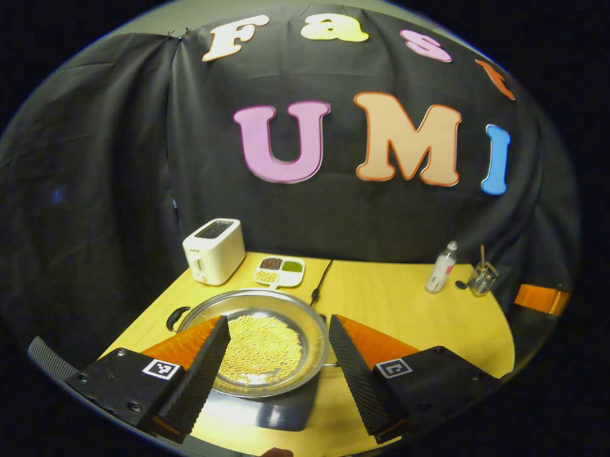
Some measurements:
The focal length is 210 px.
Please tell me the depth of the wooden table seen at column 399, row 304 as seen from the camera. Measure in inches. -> around 19.6 in
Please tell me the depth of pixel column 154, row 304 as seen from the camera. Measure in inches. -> around 17.1 in
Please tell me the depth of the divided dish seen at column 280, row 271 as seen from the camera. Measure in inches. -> around 24.8 in
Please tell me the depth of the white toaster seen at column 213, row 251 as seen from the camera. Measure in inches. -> around 19.8 in
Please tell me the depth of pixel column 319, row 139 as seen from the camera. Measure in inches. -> around 20.5 in
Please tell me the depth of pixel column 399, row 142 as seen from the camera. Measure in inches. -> around 18.8 in
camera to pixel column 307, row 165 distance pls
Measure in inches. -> around 22.4 in
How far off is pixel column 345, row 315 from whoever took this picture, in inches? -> around 18.7 in
